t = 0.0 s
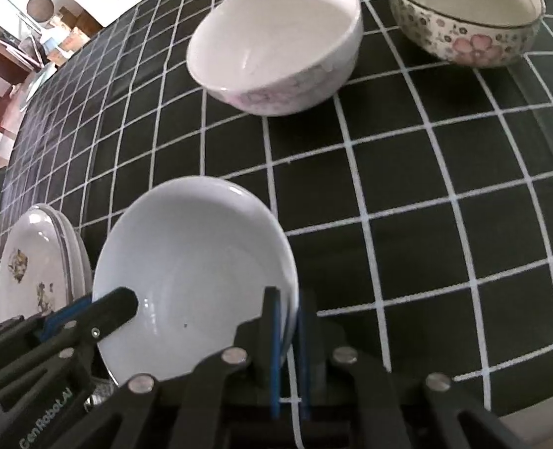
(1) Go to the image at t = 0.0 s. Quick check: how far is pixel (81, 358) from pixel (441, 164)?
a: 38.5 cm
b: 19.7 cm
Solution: b
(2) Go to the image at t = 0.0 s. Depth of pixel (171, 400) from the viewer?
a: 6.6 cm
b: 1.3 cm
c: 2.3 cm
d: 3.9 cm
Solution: a
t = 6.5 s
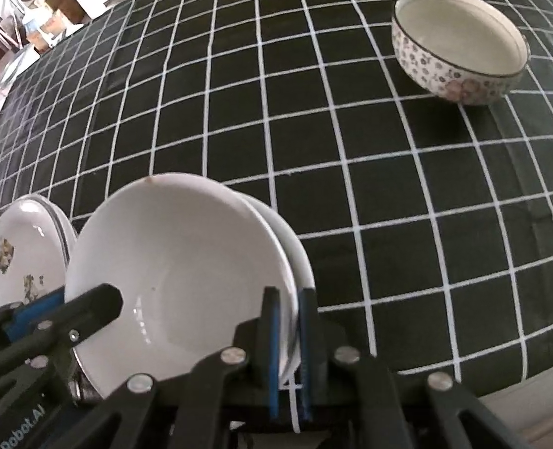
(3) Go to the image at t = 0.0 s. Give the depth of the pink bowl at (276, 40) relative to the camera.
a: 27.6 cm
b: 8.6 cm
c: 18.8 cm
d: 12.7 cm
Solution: c
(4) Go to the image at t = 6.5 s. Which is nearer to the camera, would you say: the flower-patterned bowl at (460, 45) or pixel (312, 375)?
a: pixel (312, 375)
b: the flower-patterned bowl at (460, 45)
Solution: a
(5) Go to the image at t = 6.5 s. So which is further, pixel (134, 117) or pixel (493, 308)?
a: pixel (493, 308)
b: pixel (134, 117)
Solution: b
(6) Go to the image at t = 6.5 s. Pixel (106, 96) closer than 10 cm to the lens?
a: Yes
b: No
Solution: b
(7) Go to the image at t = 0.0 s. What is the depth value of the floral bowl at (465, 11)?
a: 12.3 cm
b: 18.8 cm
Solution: a
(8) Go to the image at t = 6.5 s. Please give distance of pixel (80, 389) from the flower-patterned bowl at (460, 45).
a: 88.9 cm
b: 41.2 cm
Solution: b
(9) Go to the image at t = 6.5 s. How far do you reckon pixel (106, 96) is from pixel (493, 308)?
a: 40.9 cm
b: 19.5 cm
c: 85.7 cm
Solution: a
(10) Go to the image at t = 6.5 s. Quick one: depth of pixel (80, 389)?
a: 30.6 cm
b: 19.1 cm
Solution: b
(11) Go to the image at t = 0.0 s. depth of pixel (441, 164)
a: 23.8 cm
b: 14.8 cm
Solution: b
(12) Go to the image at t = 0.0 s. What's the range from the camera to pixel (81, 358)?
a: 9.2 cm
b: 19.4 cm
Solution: a
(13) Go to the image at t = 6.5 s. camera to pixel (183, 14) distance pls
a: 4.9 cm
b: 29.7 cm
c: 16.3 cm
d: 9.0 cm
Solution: b
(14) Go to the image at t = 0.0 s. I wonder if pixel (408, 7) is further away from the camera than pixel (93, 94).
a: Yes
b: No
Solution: b
